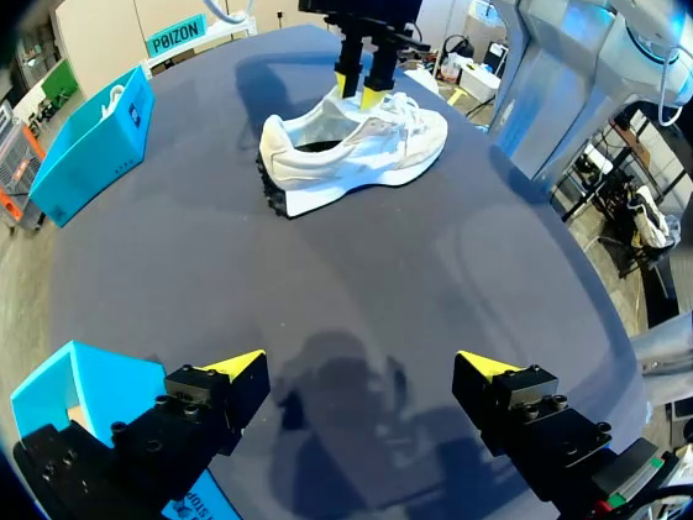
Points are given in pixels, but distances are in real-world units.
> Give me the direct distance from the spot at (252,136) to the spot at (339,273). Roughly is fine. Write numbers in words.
thirty centimetres
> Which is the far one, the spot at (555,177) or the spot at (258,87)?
the spot at (555,177)
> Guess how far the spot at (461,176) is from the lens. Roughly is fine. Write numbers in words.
thirty-seven centimetres
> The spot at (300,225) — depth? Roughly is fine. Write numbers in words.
thirty-two centimetres
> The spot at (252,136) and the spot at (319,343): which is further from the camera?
the spot at (252,136)
